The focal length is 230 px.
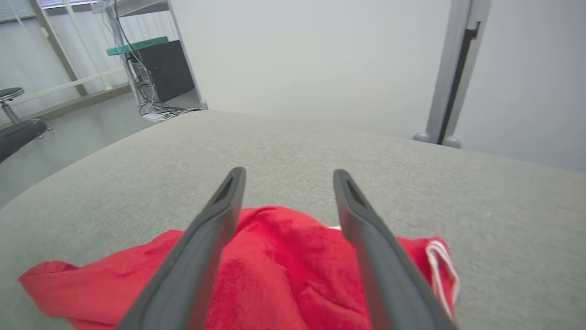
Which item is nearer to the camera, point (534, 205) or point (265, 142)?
point (534, 205)

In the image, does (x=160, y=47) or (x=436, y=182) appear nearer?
(x=436, y=182)

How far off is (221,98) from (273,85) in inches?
12.86

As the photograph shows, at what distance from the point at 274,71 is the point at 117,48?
1729mm

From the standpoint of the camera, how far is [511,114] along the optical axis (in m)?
0.461

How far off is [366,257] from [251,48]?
0.835 meters

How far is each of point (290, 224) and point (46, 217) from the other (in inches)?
13.79

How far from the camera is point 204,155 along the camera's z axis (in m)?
0.362

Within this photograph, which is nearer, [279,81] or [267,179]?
[267,179]

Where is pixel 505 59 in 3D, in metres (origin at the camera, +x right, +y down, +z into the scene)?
(0.425, -0.202, 0.425)

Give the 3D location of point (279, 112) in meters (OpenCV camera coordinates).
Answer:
(-0.043, -0.184, 0.846)

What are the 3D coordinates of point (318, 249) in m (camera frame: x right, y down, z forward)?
(0.018, 0.058, 0.147)

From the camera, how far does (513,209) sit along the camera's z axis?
0.207 meters

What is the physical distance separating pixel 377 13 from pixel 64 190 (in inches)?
27.44

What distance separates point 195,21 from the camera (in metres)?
0.861

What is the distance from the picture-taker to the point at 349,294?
129 millimetres

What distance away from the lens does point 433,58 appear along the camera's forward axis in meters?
0.494

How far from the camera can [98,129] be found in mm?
1915

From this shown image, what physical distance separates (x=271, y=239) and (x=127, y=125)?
89.05 inches

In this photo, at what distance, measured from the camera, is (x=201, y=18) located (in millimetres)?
837

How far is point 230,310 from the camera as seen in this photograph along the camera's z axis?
0.136 m

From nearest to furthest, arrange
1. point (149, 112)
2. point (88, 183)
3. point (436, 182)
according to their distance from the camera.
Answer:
point (436, 182)
point (88, 183)
point (149, 112)

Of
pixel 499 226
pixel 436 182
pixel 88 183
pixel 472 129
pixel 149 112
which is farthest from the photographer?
pixel 149 112
